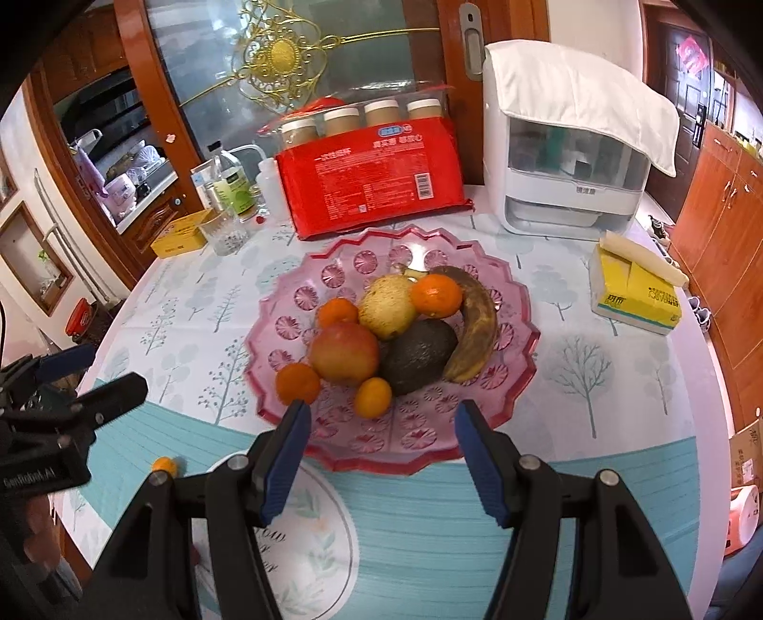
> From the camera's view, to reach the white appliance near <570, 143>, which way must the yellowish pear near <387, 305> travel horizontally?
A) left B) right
B
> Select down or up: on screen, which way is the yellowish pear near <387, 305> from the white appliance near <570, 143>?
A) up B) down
B
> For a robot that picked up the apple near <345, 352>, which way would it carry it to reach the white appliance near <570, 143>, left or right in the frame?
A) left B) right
B
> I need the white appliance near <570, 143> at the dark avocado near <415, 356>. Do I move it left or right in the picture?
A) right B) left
B
